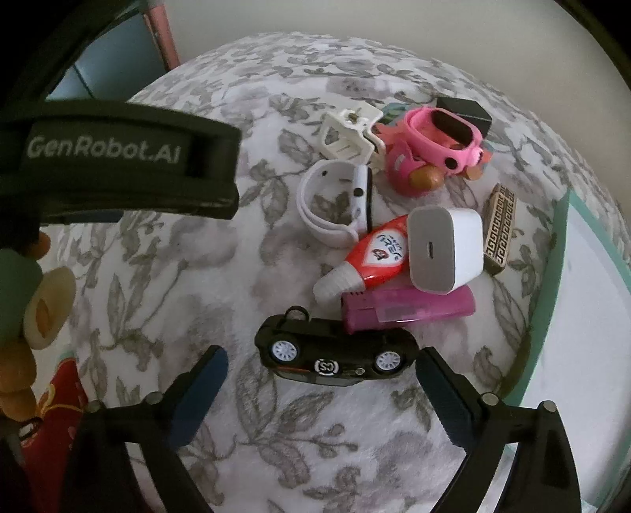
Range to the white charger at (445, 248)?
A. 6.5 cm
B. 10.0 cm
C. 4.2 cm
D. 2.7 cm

B

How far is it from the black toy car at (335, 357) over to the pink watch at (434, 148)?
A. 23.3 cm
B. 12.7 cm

B

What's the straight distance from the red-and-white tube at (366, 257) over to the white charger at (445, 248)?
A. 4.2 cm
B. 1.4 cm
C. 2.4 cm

A

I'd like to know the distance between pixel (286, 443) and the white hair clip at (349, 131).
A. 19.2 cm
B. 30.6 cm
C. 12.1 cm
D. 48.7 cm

A

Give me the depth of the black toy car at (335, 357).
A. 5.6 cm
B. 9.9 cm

B

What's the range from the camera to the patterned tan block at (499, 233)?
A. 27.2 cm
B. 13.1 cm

B

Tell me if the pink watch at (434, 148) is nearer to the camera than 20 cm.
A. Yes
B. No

A

